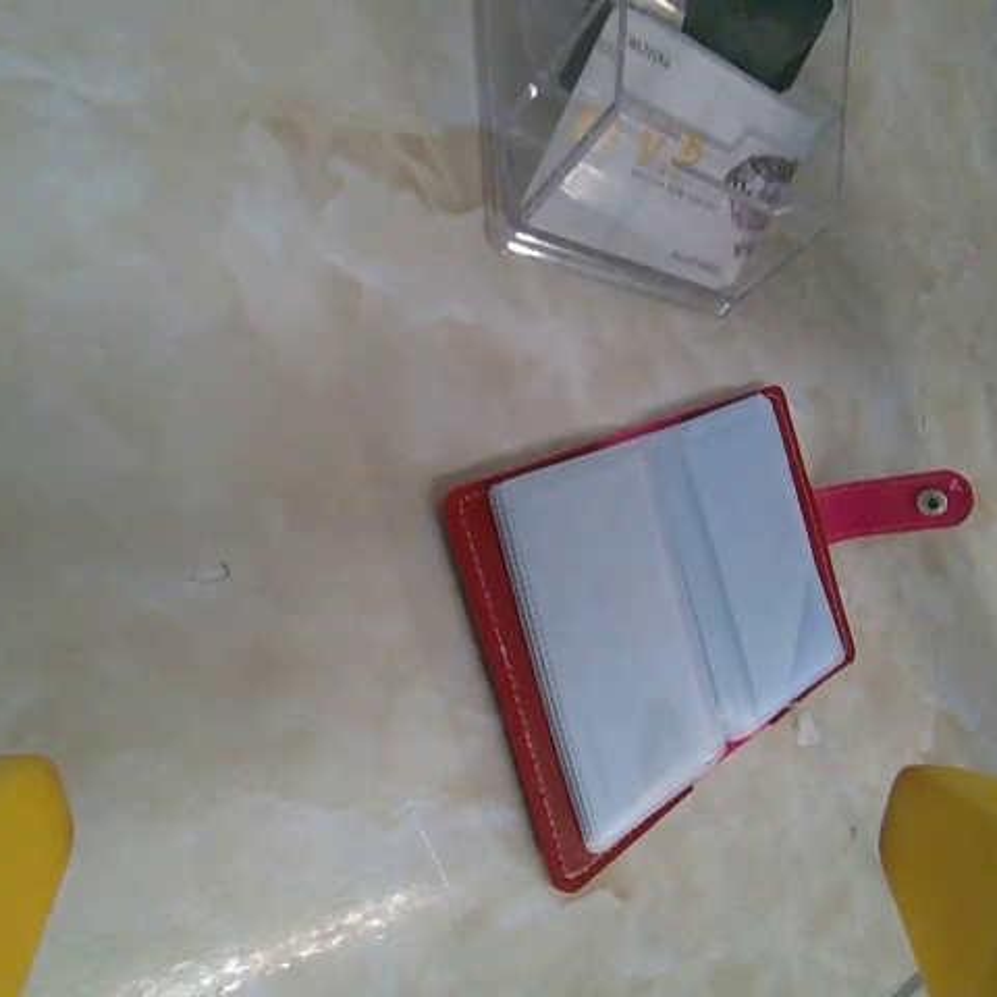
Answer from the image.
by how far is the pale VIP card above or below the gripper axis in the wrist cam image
In tool coordinates, the vertical delta from the gripper's pointing axis to the pale VIP card is 0.049 metres up.
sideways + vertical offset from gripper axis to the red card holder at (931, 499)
Aligning the claw with the red card holder at (931, 499) in the gripper frame takes 0.163 metres right and 0.053 metres down.
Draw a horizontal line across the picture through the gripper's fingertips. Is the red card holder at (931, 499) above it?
Yes.
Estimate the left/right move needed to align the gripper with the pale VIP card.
For the fingers to line up with the pale VIP card, the hand should shift 0.050 metres right.
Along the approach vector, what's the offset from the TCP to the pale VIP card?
Projected onto the approach axis, the distance from the fingertips to the pale VIP card comes to 0.177 metres.
